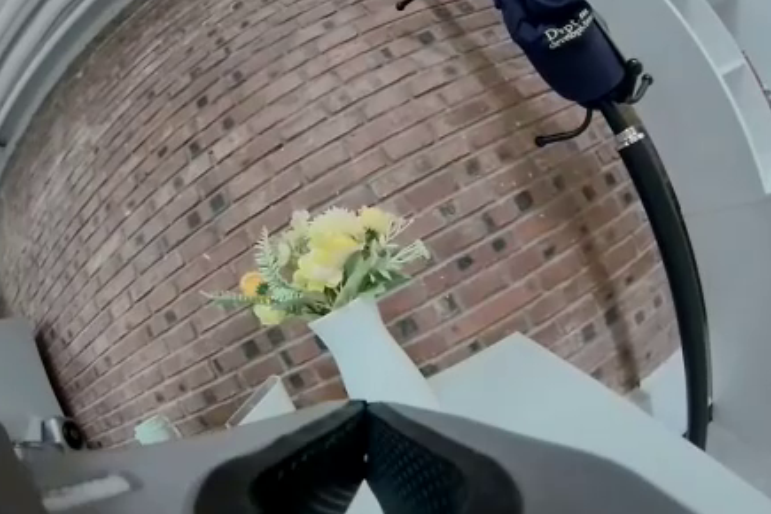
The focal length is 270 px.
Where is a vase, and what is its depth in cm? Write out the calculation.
Position in the image: (373, 351)
Opposite edges: (344, 383), (401, 347)
Apparent size = sqrt((401 - 344)**2 + (383 - 347)**2) = 67 px
True size ~ 7.5 cm
Depth = focal length * true size / apparent size = 270 * 7.5 / 67 = 30.2 cm
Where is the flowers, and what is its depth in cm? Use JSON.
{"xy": [323, 256], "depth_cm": 27.3}
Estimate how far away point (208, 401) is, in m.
0.649
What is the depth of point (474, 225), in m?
0.563
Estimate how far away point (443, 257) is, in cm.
57.3
